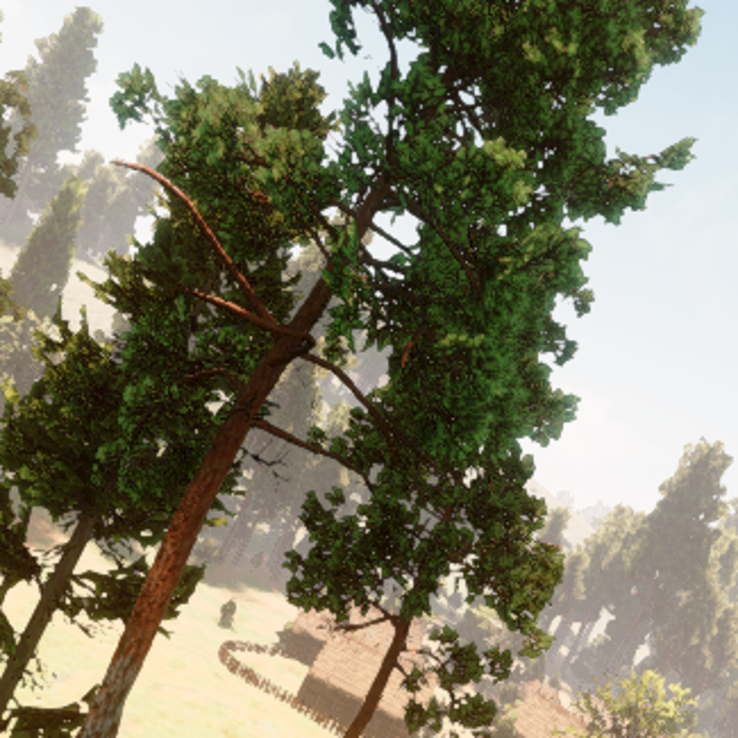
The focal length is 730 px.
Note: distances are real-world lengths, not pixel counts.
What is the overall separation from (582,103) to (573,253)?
34.5 feet

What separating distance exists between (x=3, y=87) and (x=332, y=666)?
5614 cm

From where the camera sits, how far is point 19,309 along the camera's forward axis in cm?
5631

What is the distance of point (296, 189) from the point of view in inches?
916

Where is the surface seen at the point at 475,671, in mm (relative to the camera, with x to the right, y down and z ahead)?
(4261, 12136, 27164)

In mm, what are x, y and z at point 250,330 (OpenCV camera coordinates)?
(-4569, -1211, 29520)

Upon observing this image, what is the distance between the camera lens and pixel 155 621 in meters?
19.1

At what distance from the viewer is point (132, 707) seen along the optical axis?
4881 cm

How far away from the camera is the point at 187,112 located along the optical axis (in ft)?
75.0

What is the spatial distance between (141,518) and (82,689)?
2704 centimetres

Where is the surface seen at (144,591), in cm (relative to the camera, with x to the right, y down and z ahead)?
(-605, 614, 1925)

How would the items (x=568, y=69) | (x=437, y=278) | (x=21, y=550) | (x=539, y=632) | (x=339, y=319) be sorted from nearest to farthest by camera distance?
1. (x=339, y=319)
2. (x=568, y=69)
3. (x=437, y=278)
4. (x=539, y=632)
5. (x=21, y=550)

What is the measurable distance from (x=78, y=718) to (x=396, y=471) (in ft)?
48.0

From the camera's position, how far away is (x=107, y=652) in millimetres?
57975

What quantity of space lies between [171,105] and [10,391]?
10.8 meters

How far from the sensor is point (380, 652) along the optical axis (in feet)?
241

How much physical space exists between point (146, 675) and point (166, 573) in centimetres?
4219

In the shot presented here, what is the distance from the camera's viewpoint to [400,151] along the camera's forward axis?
18.9 m

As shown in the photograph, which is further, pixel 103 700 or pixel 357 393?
pixel 357 393

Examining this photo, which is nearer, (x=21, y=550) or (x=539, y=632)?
(x=539, y=632)

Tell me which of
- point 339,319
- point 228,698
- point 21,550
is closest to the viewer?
point 339,319

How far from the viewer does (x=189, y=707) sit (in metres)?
52.3
